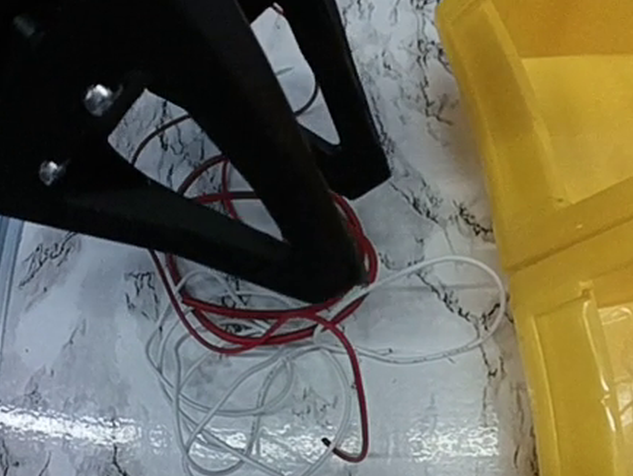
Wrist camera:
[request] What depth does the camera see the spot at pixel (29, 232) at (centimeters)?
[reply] 21.8 centimeters.
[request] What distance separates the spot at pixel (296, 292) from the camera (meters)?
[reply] 0.107 meters.
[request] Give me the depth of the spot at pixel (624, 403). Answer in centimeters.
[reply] 15.4 centimeters.
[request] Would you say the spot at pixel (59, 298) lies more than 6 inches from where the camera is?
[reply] Yes.
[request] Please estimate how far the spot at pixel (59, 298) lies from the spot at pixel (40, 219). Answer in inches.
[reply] 5.1 inches.
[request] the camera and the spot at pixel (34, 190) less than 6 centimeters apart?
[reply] No.
